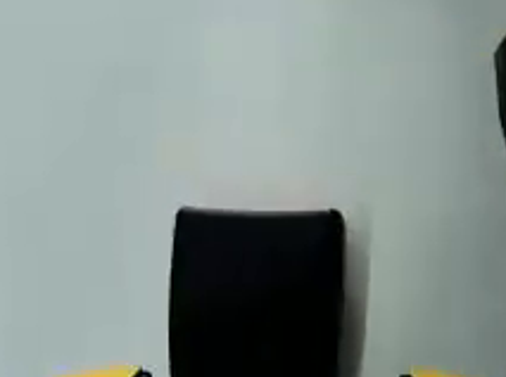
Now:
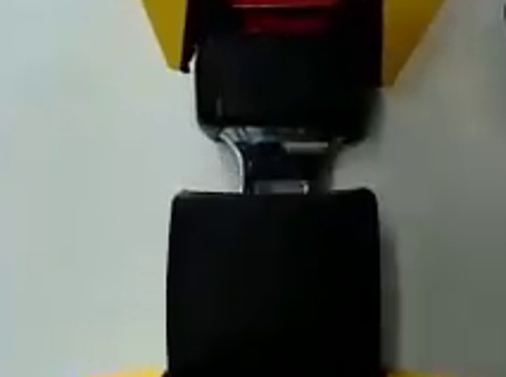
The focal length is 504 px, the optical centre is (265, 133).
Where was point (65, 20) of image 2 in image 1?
[107, 35]
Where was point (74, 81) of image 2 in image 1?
[113, 92]
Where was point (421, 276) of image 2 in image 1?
[395, 283]
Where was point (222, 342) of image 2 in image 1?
[219, 323]
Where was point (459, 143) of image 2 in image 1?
[441, 171]
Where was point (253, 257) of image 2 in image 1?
[249, 257]
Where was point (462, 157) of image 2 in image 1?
[441, 184]
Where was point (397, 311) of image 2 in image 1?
[371, 311]
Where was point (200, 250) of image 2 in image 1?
[208, 248]
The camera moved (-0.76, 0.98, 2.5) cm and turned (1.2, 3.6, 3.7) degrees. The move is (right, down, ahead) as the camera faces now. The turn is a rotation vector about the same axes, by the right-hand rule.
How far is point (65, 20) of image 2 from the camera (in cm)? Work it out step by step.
Match in image 1: (107, 35)
Lens distortion: too large to triangulate
Depth by eye ≈ 17.5 cm
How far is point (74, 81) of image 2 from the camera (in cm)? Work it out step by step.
Match in image 1: (113, 92)
Lens distortion: too large to triangulate
Depth by eye ≈ 16.4 cm
